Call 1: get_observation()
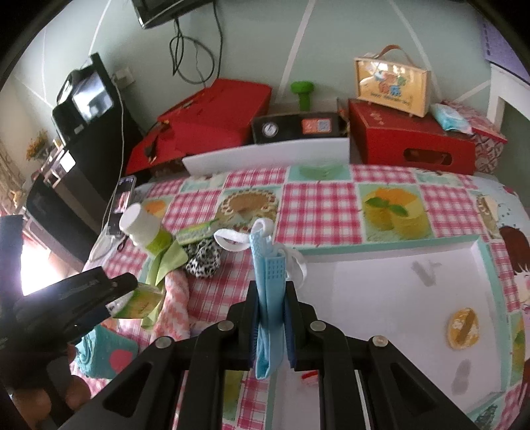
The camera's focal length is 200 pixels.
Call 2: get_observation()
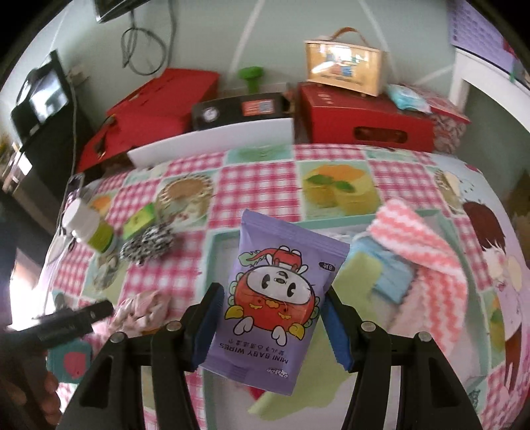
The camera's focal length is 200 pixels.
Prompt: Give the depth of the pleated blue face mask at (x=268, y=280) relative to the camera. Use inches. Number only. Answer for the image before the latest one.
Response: 3.8

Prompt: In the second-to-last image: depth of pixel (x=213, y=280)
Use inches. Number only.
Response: 11.0

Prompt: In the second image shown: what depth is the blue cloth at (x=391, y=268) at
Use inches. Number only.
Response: 7.1

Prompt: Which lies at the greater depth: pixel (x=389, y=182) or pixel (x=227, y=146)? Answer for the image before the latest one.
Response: pixel (x=227, y=146)

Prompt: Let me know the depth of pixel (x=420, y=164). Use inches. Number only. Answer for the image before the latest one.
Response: 14.4

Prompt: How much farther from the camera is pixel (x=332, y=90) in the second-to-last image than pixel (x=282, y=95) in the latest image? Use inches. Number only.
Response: 7.2

